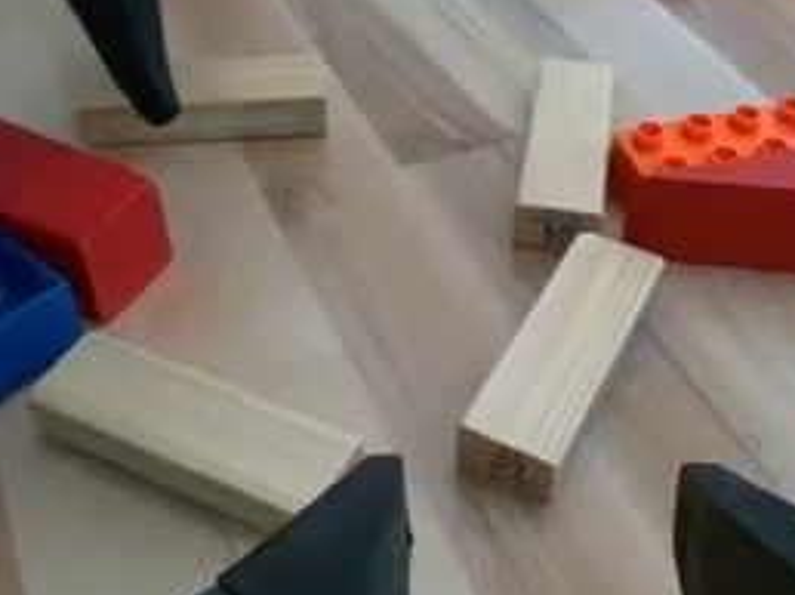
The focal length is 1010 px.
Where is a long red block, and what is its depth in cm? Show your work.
Location: (771, 211)
Edges: (745, 265), (755, 158)
Size in the image = sqrt((755 - 745)^2 + (265 - 158)^2) = 107 px
Physical size: about 3.0 cm
Distance from the camera = focal length * physical size / size in the image = 1010 * 3.0 / 107 = 28.3 cm
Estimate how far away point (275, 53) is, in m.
0.356
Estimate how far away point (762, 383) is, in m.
0.259
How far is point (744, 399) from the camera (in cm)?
25.6
